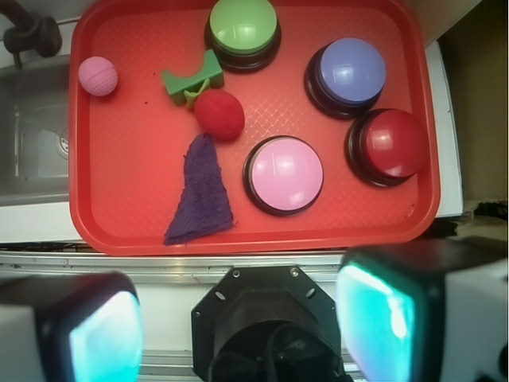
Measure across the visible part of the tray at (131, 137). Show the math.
Actual span ≈ 41.3 cm
Opposite edges: (70, 127), (433, 127)
Apparent span = 433 - 70 = 363 px
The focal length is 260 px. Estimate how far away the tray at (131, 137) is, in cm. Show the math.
Distance = focal length × actual span / apparent span = 260 × 41.3 / 363 = 29.6 cm
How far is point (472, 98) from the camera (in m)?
0.290
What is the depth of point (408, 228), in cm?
28.9
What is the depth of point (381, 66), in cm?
27.3
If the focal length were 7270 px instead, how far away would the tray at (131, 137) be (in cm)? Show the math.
Distance = focal length × actual span / apparent span = 7270 × 41.3 / 363 = 827.1 cm
